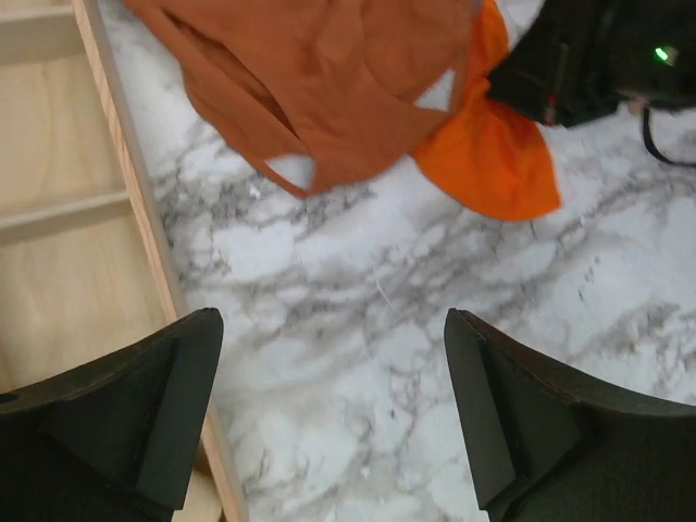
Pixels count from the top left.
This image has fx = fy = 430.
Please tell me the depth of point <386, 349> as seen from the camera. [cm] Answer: Around 32.7 cm.
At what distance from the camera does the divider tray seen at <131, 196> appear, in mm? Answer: Depth: 243 mm.
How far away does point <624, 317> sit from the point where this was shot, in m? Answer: Roughly 0.379 m from the viewpoint.
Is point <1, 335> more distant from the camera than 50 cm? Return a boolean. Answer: False
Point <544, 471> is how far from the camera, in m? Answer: Depth: 0.074 m.
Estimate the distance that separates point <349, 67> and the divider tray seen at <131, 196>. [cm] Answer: ~16.7 cm
